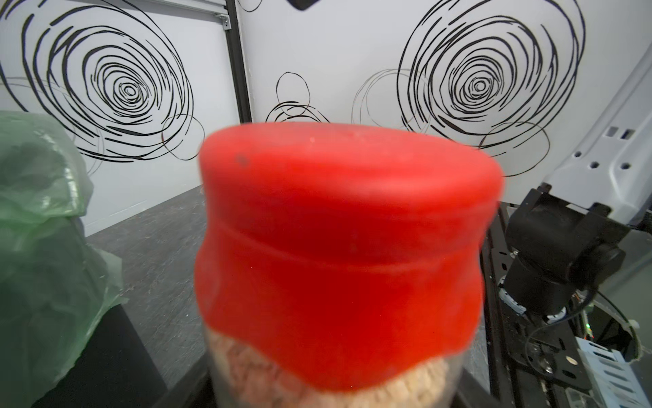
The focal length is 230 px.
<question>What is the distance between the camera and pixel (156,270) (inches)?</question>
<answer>Around 15 inches.</answer>
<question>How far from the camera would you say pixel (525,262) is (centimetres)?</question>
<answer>Around 28 centimetres.</answer>
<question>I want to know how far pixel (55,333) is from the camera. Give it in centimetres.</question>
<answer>Around 11 centimetres.</answer>
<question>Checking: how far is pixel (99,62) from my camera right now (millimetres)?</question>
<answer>Around 464 millimetres.</answer>
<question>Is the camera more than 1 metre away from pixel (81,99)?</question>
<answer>Nope.</answer>
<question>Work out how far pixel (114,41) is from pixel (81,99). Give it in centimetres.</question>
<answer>Around 13 centimetres.</answer>
